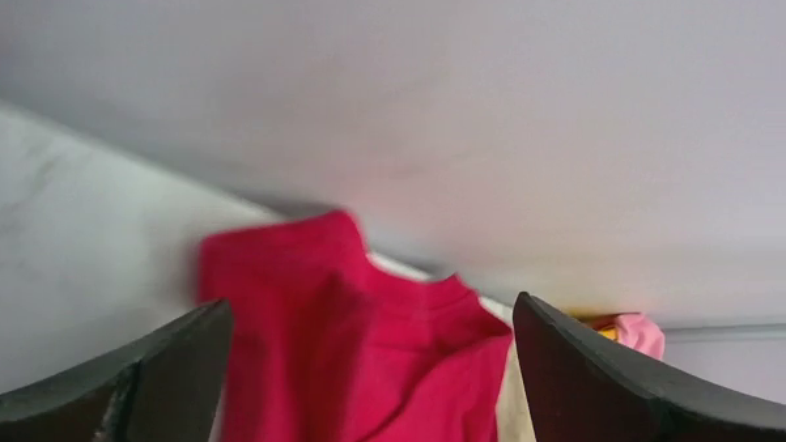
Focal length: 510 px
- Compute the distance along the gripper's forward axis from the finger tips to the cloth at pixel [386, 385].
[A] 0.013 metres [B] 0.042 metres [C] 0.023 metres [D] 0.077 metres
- C
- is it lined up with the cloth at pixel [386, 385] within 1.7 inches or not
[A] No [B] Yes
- A
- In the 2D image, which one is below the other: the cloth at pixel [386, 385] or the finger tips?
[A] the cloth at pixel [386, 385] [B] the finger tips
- A
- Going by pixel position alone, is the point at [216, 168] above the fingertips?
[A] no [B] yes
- B
